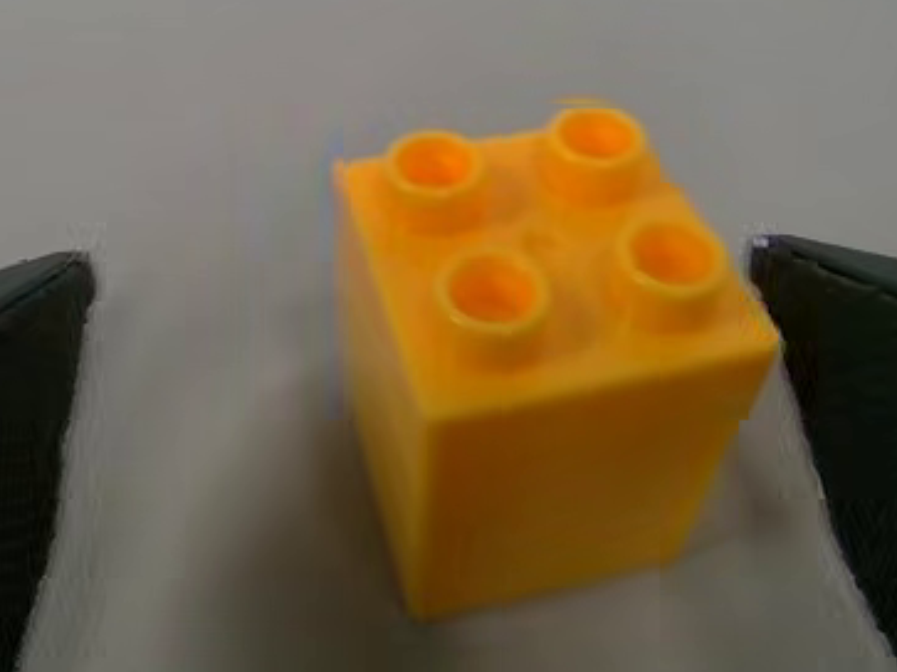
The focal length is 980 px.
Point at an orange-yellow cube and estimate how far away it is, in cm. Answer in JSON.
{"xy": [559, 347], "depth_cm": 7.7}
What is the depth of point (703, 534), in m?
0.100
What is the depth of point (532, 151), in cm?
9.3
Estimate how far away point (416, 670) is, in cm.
9.2
